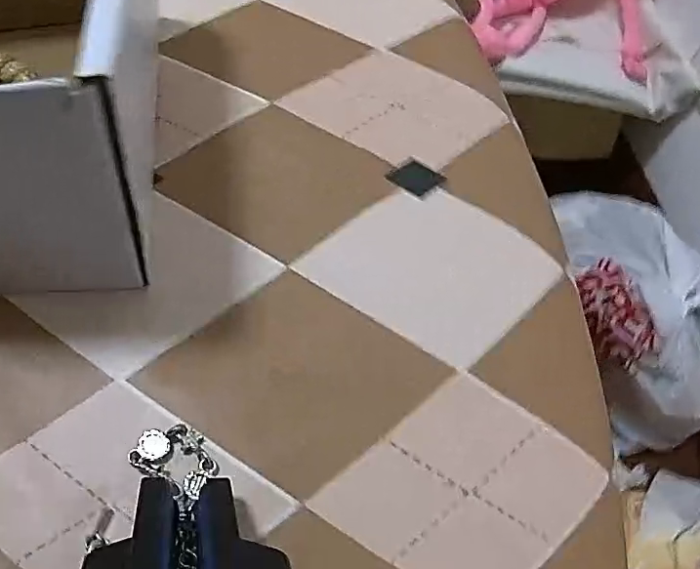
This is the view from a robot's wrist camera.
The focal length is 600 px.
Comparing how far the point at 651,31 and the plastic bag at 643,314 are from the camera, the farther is the point at 651,31.
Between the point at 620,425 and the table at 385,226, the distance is 55.1 centimetres.
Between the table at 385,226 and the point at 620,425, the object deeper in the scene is the point at 620,425.
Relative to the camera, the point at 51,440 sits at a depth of 12.2 centimetres.
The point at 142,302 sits 14.4 centimetres from the camera.
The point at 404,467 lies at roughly 13.6 centimetres from the camera.
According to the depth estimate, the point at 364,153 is 18.0 centimetres from the camera.
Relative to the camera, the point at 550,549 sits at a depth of 13.2 centimetres.
